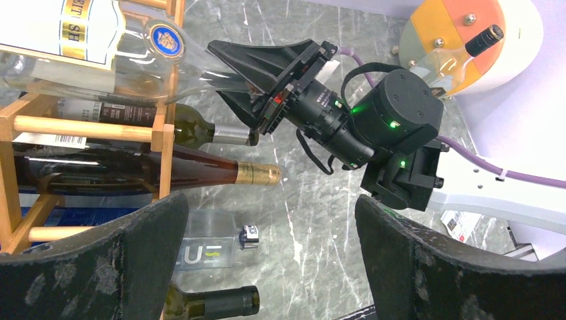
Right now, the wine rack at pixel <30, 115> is 22.5 centimetres from the gripper tips.
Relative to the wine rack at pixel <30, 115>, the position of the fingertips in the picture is lower.
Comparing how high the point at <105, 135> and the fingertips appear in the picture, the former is higher.
